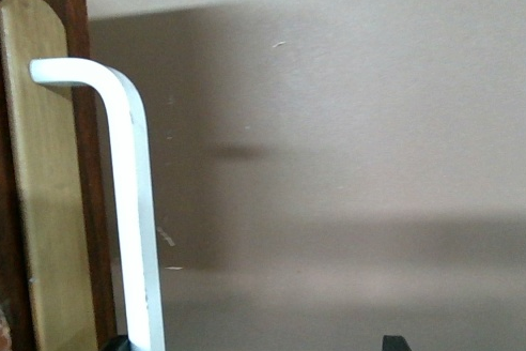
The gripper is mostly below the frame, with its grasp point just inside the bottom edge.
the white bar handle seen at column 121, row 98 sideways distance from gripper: 1.6 in left
